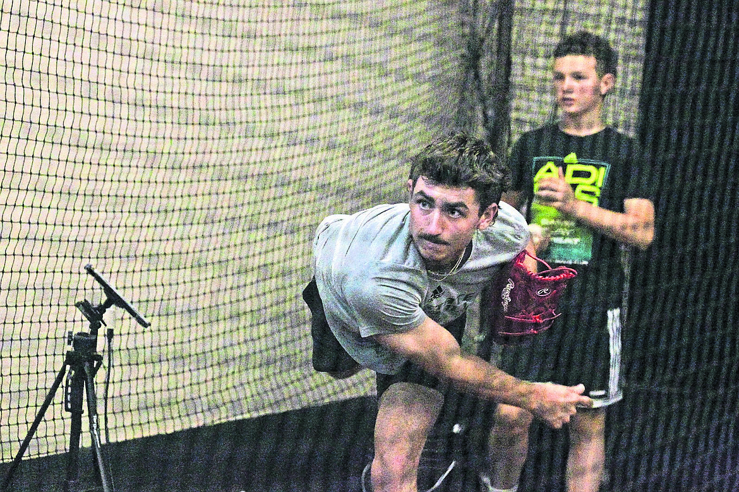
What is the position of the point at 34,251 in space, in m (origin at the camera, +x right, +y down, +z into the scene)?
(-1.41, 0.02, 7.32)

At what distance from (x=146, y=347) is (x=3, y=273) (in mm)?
730

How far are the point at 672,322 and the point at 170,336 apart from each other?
2.25 m

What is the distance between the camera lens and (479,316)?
801cm

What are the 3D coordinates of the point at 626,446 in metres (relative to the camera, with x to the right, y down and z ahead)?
(1.07, 0.84, 7.25)

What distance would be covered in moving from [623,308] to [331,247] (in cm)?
334

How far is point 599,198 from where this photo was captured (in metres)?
5.55

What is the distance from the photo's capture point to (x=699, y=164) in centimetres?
748

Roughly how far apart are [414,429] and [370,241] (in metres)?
0.67

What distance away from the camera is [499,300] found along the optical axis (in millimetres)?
4848

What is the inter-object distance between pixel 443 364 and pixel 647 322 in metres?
3.67

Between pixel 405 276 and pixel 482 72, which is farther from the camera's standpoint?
pixel 482 72

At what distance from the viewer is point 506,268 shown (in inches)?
188

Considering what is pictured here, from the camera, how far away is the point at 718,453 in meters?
7.37

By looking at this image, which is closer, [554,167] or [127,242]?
[554,167]

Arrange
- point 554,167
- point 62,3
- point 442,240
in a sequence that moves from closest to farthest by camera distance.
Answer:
point 442,240, point 554,167, point 62,3

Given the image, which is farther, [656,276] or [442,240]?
[656,276]

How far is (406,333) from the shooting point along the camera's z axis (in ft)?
14.1

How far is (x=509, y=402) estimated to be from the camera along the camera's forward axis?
4.46 metres

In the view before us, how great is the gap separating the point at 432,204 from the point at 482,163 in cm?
18

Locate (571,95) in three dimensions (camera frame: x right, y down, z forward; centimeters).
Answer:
(65, -48, 559)

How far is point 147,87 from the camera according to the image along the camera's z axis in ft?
25.4

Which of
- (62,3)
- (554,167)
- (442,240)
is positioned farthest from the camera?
(62,3)
